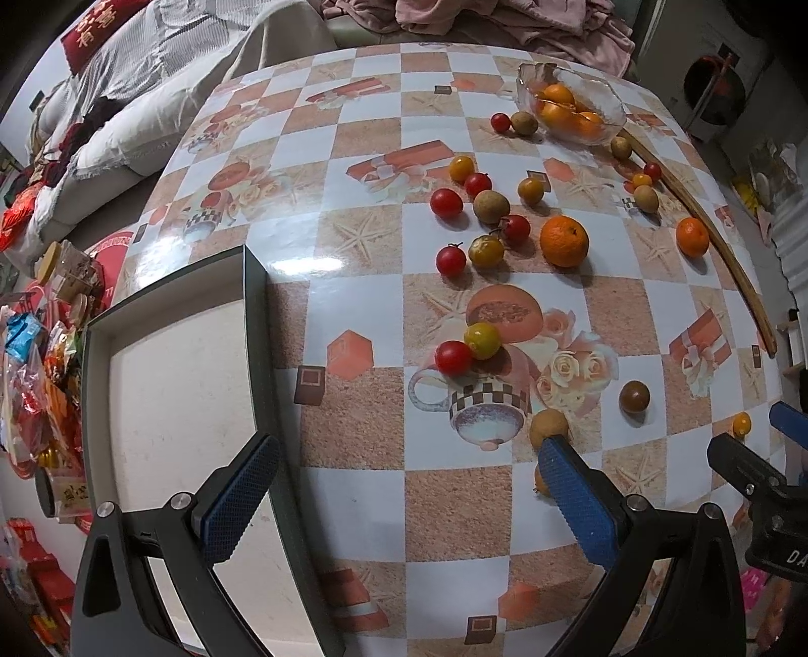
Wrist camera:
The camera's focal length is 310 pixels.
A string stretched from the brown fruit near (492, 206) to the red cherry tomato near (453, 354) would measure 110mm.
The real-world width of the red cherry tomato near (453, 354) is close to 22mm.
